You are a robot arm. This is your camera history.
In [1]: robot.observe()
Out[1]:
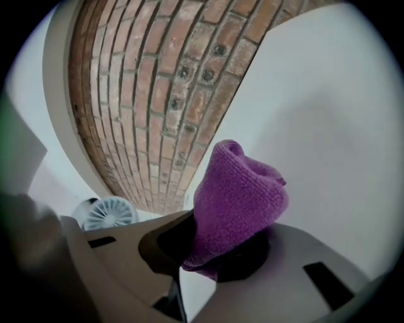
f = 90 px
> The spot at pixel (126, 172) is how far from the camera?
about 487 millimeters
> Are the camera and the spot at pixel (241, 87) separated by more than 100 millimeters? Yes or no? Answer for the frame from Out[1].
yes
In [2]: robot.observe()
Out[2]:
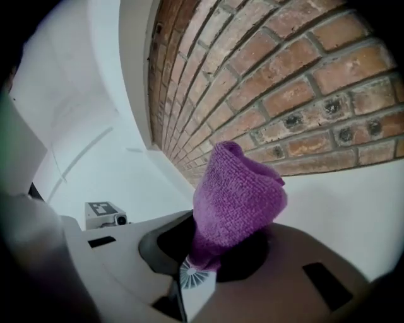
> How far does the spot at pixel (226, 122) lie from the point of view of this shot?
about 279 millimeters
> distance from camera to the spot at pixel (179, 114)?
about 418 millimeters
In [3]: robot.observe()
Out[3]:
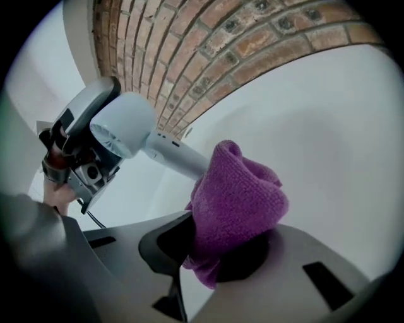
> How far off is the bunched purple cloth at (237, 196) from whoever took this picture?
about 65 millimeters
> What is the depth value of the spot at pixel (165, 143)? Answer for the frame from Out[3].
about 94 millimeters
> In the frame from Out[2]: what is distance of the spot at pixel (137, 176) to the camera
about 1112 millimeters
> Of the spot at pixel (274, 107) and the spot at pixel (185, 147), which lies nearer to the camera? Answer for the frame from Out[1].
the spot at pixel (274, 107)
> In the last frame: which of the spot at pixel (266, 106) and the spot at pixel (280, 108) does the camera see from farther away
the spot at pixel (266, 106)
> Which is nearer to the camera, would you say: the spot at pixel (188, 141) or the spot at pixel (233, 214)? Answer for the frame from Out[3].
the spot at pixel (233, 214)
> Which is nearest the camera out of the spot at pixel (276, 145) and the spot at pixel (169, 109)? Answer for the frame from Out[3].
the spot at pixel (276, 145)
